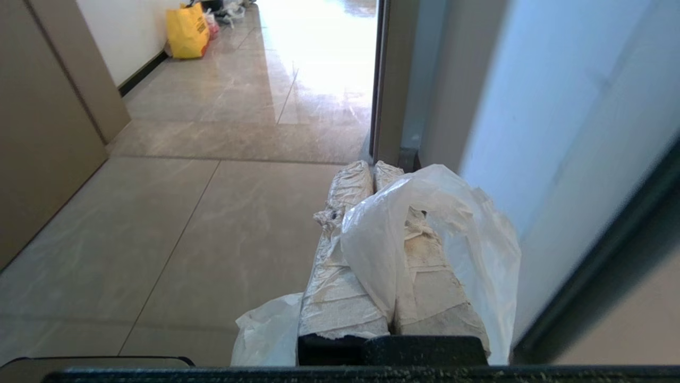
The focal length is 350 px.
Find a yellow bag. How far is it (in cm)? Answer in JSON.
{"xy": [185, 20], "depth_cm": 179.2}
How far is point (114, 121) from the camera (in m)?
1.33
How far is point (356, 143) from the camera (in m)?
1.31
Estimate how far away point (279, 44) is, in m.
2.10
